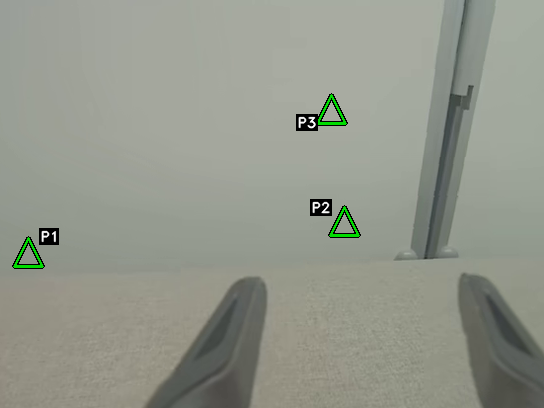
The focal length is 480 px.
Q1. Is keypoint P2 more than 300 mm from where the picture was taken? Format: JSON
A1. {"value": true}

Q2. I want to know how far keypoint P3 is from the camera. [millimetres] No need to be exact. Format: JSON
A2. {"value_mm": 667}

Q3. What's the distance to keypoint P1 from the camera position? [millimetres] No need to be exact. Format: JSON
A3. {"value_mm": 703}

